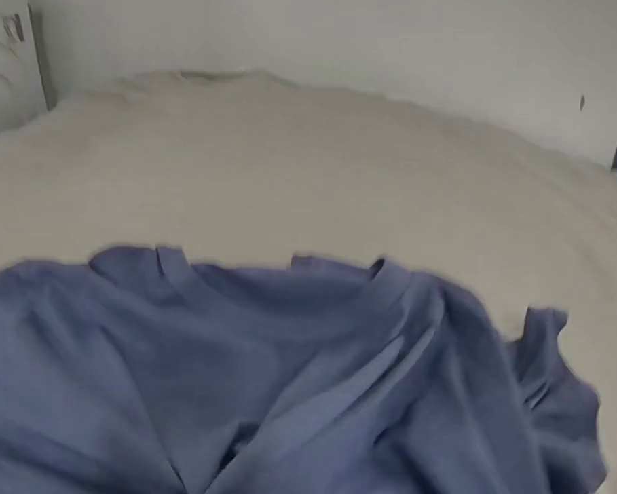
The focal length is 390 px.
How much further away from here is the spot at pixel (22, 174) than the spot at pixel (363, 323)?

140 millimeters

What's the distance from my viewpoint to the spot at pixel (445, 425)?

172 millimeters

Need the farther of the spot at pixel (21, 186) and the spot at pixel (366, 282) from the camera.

The spot at pixel (21, 186)

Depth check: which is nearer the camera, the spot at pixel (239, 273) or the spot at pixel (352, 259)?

The spot at pixel (239, 273)

